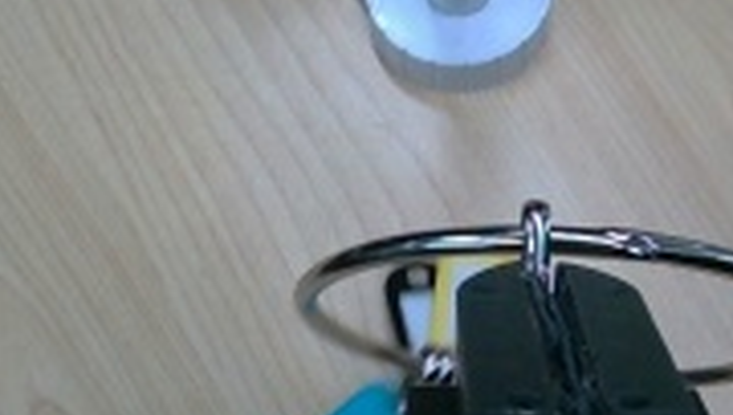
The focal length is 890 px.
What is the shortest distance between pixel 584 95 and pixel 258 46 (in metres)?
0.11

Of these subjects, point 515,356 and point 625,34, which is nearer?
point 515,356

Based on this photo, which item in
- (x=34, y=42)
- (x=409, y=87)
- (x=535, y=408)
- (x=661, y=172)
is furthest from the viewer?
(x=34, y=42)

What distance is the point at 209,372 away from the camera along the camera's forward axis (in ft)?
0.84

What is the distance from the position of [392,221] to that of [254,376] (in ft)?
0.20

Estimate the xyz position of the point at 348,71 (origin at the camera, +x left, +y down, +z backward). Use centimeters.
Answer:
(0.5, -4.3, -29.0)

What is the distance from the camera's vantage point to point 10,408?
26.0cm

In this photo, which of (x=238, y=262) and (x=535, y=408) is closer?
(x=535, y=408)

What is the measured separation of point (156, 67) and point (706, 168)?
0.18 metres

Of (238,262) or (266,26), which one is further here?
(266,26)

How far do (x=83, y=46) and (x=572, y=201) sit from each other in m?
0.17

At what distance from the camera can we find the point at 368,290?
10.24 inches

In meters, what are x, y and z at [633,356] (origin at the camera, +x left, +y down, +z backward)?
(-0.027, 0.015, -0.086)

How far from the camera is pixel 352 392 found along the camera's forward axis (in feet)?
0.82

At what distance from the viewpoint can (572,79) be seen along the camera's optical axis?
0.917 feet

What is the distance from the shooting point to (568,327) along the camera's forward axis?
100mm

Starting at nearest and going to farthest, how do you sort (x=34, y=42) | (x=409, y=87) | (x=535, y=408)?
(x=535, y=408) < (x=409, y=87) < (x=34, y=42)

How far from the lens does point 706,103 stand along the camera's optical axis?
27.1cm

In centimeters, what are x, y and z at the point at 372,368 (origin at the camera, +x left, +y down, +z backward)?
(-0.2, 4.6, -25.1)

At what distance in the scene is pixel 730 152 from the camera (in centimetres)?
26.4

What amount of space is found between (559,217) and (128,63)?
0.15 m

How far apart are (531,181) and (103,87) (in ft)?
0.46

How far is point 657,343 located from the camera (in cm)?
8.9
